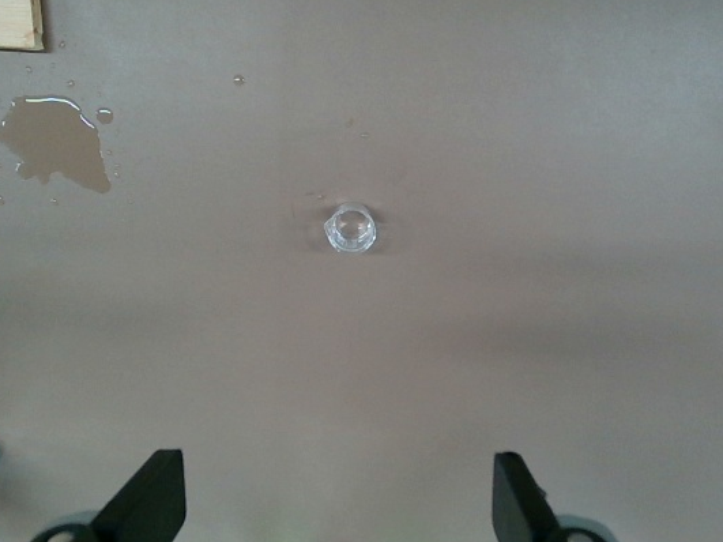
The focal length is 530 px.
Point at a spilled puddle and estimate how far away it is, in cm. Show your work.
Location: (45, 131)
Edge pixels: (45, 183), (59, 97)
Span in the image = √((59 − 45)² + (183 − 97)²) = 87 px
Actual span ≈ 9.3 cm
Depth = focal length × actual span ÷ span in the image = 530 × 9.3 ÷ 87 = 56.7 cm
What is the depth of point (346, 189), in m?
0.579
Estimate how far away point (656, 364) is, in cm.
64.7
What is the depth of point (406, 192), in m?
0.582
